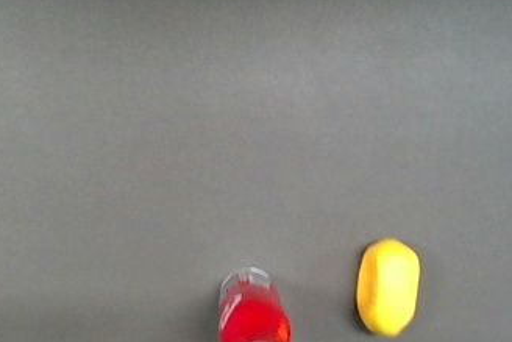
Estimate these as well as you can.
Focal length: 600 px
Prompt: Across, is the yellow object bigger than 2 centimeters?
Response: yep

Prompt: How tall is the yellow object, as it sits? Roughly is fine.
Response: 4 centimeters

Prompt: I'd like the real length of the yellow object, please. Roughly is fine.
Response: 8 centimeters

